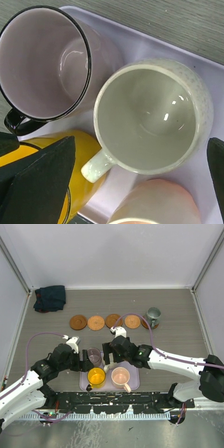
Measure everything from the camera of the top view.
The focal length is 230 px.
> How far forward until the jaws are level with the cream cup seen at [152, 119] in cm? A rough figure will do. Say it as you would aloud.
seven centimetres
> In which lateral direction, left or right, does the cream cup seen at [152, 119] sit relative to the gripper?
right
